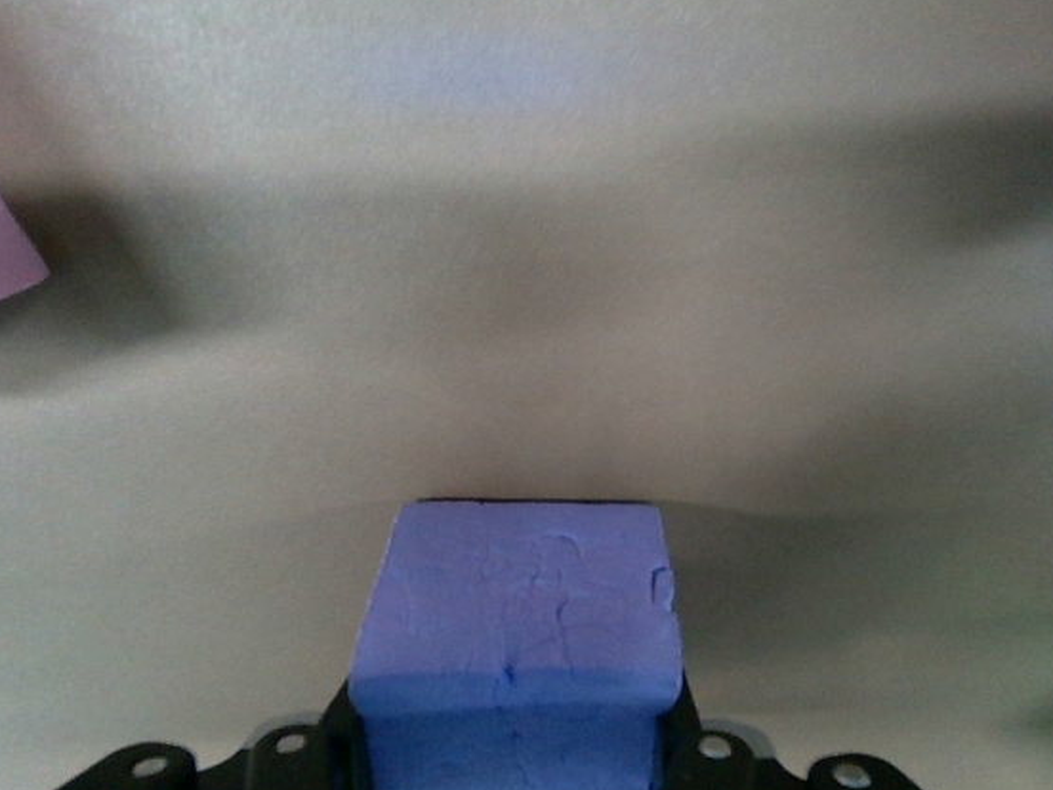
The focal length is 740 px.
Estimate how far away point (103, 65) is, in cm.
13.4
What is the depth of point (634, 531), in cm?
16.1
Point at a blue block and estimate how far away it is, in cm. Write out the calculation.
Location: (517, 665)
Edges: (350, 687), (678, 687)
Size in pixels = 678 - 350 = 328 px
Actual size ≈ 5.6 cm
Depth = focal length · actual size / size in pixels = 740 · 5.6 / 328 = 12.6 cm
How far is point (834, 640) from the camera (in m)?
0.190
